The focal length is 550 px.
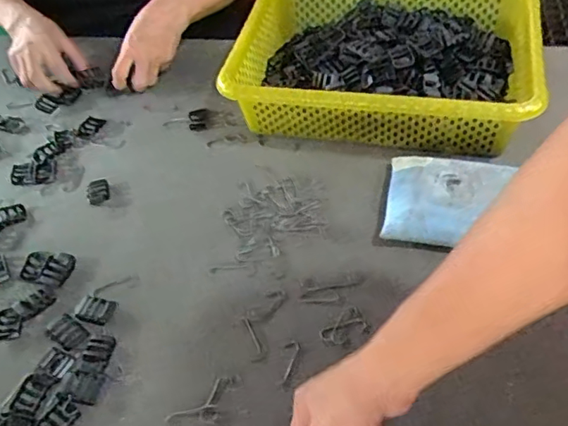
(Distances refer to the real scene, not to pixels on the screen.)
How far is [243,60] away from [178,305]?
1.026 feet

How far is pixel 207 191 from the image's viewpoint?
0.63m

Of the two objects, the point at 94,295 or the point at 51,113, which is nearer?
the point at 94,295

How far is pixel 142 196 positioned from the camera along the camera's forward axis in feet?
2.10

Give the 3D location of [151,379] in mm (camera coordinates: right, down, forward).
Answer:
(-118, 149, 493)

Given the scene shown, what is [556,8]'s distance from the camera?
146.8cm

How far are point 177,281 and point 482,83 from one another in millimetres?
418

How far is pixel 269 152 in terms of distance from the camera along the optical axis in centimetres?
67.5

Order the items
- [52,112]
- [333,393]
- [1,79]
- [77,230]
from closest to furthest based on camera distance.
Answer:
[333,393] < [77,230] < [52,112] < [1,79]

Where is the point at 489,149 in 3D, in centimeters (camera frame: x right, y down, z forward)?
(22.8, -7.1, 61.5)

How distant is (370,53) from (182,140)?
10.00 inches

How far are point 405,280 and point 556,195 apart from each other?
9.80 inches

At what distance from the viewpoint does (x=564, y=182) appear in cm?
29.0

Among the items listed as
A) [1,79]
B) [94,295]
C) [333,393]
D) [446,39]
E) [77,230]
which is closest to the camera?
[333,393]

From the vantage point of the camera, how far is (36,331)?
1.761 ft

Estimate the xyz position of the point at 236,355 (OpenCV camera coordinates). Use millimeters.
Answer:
(-43, 130, 502)

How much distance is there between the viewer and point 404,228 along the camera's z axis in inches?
21.51

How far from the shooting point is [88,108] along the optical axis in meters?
0.74

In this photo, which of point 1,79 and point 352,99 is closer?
point 352,99

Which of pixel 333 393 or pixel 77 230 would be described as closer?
pixel 333 393

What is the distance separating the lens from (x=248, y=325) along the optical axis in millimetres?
519

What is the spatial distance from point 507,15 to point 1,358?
0.70 metres

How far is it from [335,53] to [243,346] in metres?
0.38
